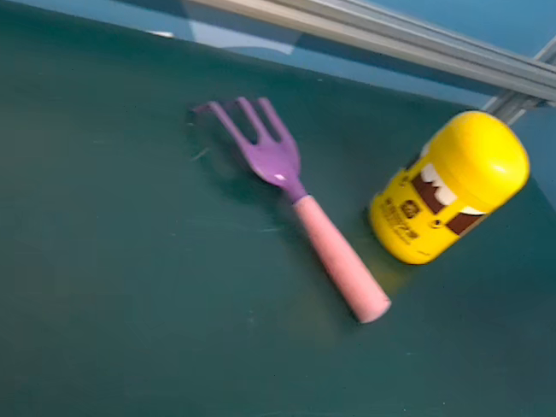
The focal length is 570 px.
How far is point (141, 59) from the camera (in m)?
0.453
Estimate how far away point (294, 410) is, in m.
0.345
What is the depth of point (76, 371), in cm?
29.1
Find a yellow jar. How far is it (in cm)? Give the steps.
Pixel: (469, 171)
Endpoints: (419, 154), (476, 222)
Span in the image = sqrt((476 - 419)**2 + (222 - 154)**2) = 89 px
Physical span ~ 6.3 cm
Depth = focal length * physical span / span in the image = 570 * 6.3 / 89 = 40.3 cm
